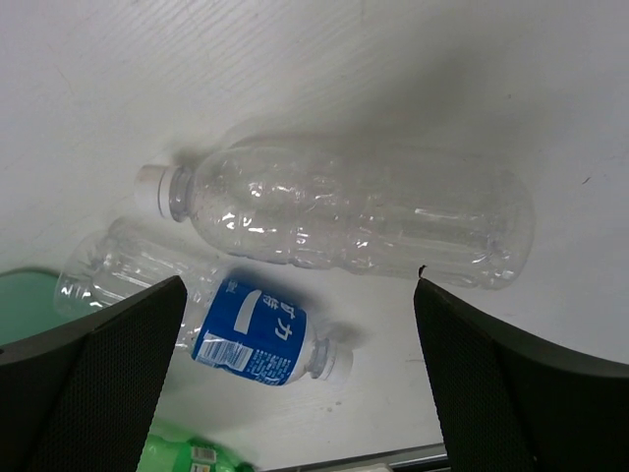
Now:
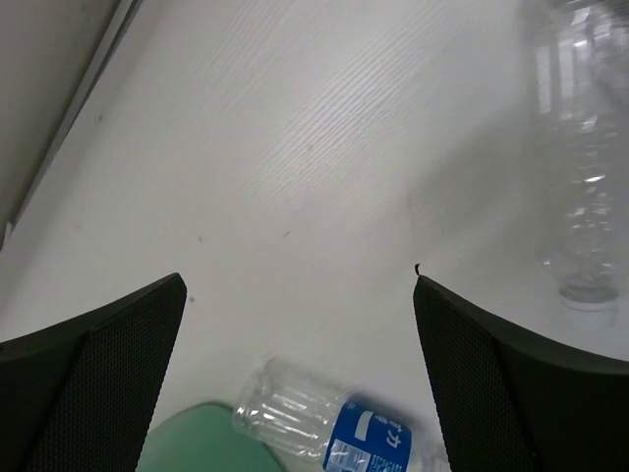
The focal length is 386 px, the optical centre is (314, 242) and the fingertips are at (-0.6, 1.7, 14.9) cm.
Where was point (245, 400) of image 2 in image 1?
[75, 272]
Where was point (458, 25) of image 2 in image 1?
out of view
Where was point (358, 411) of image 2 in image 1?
[240, 294]
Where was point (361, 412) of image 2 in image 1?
[244, 295]
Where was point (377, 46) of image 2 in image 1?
out of view
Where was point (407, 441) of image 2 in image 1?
[300, 327]
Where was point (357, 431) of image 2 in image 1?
[237, 322]
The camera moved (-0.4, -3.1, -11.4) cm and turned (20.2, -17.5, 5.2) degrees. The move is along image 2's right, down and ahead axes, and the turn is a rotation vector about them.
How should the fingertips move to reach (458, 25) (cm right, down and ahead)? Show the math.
Match in image 1: out of view, so can't triangulate
Depth by eye ~ 26.1 cm
Right of the camera ~ 9.8 cm
Down from the camera ~ -14.9 cm
From the fingertips = (right, down, depth) - fingertips = (9.8, -14.9, 26.1) - (-0.6, 1.7, 14.9) = (10.4, -16.6, 11.2) cm
Between the fingers? no
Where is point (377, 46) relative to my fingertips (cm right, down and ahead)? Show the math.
Match in image 1: out of view, so can't triangulate
Depth by eye ~ 28.1 cm
Right of the camera = (x - centre x) * depth / focal length = (377 - 314) * 28.1 / 386 = 4.6 cm
Down from the camera = (y - centre y) * depth / focal length = (46 - 242) * 28.1 / 386 = -14.3 cm
From the fingertips = (right, down, depth) - fingertips = (4.6, -14.3, 28.1) - (-0.6, 1.7, 14.9) = (5.2, -16.0, 13.2) cm
Between the fingers? no
